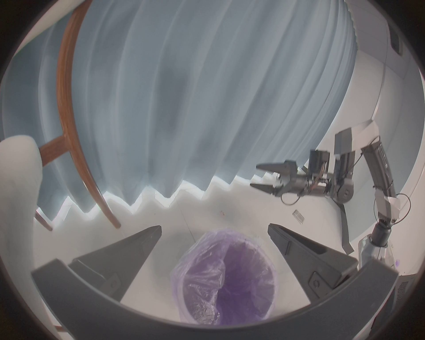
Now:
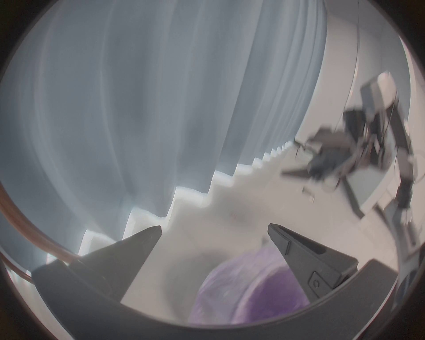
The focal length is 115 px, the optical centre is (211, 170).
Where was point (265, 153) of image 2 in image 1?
[267, 172]
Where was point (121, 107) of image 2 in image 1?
[160, 115]
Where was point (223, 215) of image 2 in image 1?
[214, 210]
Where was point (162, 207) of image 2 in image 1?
[169, 190]
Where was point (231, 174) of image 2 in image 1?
[229, 182]
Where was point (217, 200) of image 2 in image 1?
[213, 198]
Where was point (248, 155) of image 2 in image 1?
[247, 171]
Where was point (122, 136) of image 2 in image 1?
[155, 133]
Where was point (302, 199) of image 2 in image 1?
[290, 218]
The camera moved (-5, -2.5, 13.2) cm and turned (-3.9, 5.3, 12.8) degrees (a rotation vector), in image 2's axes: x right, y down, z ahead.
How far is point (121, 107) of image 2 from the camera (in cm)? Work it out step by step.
Same point in image 1: (160, 115)
Lens distortion: too large to triangulate
Estimated depth ≈ 19.5 cm
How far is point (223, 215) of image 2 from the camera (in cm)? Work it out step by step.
Same point in image 1: (214, 210)
Lens distortion: small
Corrected for the turn = (214, 210) rotated by (3.9, -5.3, -12.8) degrees = (211, 201)
Shift in y = 201 − 215 = -14 px
Pixels from centre = 201 − 170 = 31 px
Depth = (focal length × move down − pixels from centre × move ahead) ÷ shift = (115 × (-2.5) − 31 × 13.2) ÷ (-14) = (-287.5 − 409.2) ÷ (-14) = -696.7 ÷ (-14) = 49.8 cm
